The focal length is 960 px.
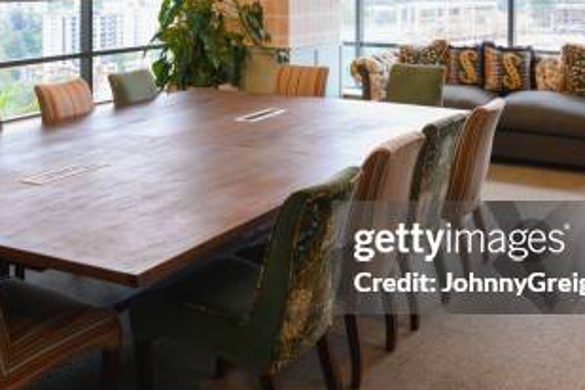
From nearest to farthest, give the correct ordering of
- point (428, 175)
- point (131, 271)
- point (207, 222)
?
point (131, 271), point (207, 222), point (428, 175)

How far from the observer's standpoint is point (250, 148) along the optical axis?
3.92 m

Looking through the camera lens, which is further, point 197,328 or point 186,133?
point 186,133

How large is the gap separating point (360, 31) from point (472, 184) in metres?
4.71

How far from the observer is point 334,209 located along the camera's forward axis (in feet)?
8.65

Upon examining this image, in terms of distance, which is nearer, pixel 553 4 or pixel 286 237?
pixel 286 237

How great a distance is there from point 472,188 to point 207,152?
1.25 meters

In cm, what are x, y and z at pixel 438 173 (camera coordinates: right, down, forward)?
(56, -9, 375)

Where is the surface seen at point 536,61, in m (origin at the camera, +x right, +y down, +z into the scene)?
(1.92, -1.05, 7.63)

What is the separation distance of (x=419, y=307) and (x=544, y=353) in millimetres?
605

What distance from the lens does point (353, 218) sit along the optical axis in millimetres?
3228

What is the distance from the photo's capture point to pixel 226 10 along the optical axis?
782 cm

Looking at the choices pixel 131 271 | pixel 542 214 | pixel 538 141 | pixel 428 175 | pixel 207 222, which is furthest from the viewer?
pixel 538 141

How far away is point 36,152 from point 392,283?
1499 millimetres

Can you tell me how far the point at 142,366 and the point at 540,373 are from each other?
57.8 inches

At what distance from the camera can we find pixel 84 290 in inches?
170

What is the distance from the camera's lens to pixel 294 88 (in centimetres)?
591

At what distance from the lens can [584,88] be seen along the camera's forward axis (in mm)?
7295

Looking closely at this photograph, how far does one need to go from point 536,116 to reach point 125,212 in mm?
4667

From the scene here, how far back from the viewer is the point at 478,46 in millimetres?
7806

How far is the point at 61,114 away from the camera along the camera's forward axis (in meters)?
4.65

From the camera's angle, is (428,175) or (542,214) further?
(542,214)

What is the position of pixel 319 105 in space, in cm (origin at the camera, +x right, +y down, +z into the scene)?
(14, -48, 515)
